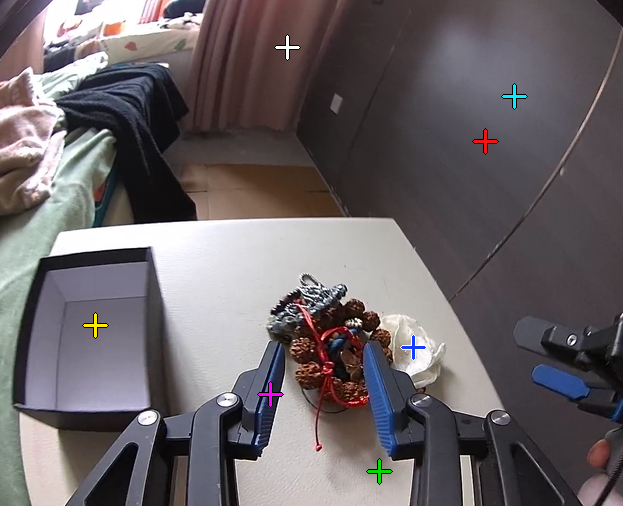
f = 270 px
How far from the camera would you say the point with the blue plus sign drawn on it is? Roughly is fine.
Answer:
About 22 cm.
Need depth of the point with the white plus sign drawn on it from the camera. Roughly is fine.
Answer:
About 113 cm.
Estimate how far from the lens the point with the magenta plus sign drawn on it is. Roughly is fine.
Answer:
About 8 cm.
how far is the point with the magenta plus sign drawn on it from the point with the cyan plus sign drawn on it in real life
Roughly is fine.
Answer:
About 72 cm.
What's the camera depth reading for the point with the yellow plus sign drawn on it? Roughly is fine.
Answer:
About 16 cm.
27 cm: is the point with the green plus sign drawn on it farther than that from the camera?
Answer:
No.
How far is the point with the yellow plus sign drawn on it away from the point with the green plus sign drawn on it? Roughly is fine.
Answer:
About 25 cm.
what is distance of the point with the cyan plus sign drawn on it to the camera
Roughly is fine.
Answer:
About 42 cm.
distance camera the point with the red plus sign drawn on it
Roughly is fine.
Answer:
About 52 cm.
